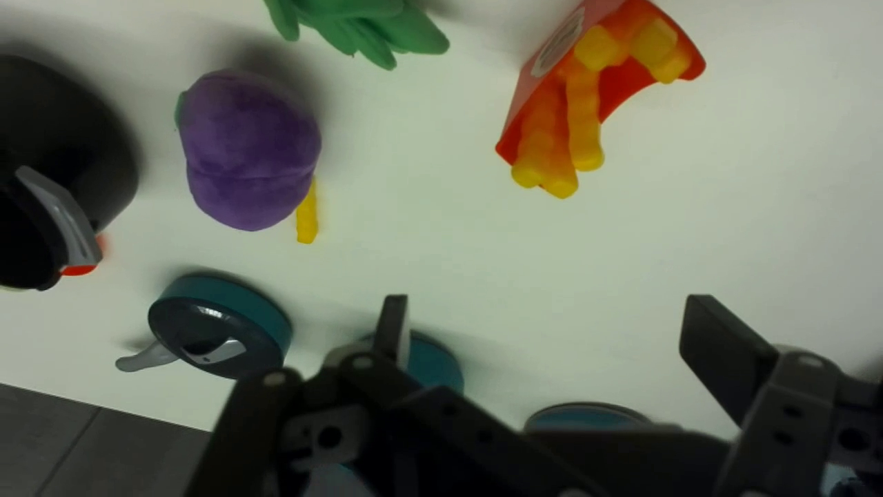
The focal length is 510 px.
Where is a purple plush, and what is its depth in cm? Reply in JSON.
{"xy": [249, 148], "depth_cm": 23.6}
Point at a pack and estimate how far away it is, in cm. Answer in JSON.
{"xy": [621, 88], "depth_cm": 19.0}
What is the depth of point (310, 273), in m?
0.38
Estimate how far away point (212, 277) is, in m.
0.39
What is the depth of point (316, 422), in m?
0.11
